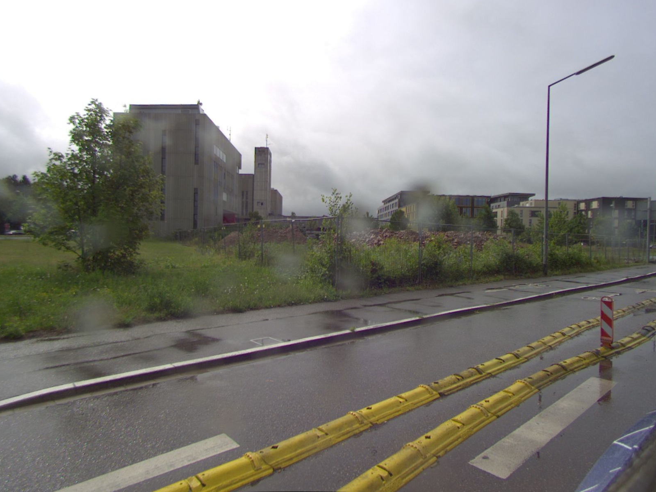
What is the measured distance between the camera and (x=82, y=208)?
1225cm

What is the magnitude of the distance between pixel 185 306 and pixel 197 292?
147cm

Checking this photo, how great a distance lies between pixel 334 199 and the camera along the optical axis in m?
11.4

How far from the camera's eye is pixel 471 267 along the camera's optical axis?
1534 centimetres

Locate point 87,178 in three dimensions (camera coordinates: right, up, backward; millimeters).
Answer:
(-7311, 1990, -11888)

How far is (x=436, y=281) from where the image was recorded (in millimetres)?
13535

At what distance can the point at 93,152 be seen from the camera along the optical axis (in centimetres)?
1212

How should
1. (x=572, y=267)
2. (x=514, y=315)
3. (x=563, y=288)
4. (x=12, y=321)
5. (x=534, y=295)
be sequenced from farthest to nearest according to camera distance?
(x=572, y=267) → (x=563, y=288) → (x=534, y=295) → (x=514, y=315) → (x=12, y=321)

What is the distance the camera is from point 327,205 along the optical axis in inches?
451

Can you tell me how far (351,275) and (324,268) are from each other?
850 millimetres

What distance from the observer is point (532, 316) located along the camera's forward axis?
28.6 ft

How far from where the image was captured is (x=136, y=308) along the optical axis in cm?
709

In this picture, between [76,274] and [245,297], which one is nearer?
[245,297]

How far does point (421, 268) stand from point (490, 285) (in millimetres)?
2657

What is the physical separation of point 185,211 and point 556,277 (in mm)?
68525

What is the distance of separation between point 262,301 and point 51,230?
23.9 ft

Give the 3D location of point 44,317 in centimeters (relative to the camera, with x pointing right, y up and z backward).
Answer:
(-423, -102, -581)

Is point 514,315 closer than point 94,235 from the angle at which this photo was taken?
Yes

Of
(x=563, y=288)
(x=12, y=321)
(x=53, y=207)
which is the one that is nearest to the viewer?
(x=12, y=321)

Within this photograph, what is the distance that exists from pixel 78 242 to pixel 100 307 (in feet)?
24.0

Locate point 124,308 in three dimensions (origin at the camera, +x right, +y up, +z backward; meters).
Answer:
(-3.50, -1.03, -6.77)

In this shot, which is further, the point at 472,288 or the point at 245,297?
the point at 472,288

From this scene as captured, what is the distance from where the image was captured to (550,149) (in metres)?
18.9
